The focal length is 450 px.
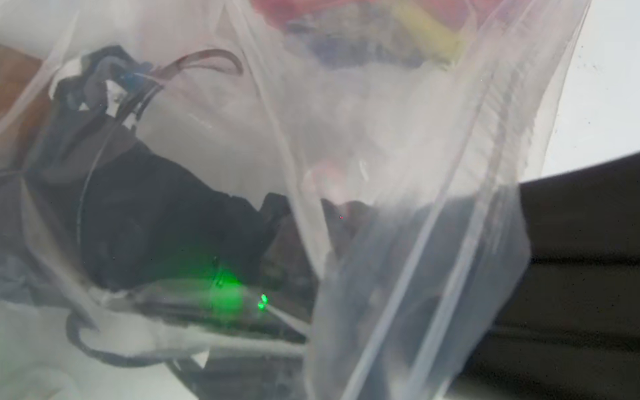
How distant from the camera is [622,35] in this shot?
0.409 metres

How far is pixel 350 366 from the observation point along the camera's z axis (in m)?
0.091

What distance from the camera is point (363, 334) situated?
94 millimetres

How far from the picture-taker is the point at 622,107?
0.387m

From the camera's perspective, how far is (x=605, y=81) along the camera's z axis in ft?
1.289
